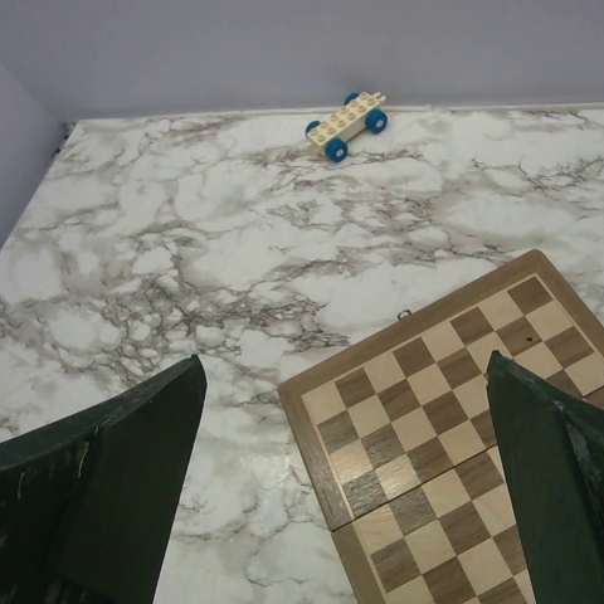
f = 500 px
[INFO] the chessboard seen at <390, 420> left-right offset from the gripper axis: 0.030 m right
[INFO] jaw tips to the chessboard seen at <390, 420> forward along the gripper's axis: 0.122 m
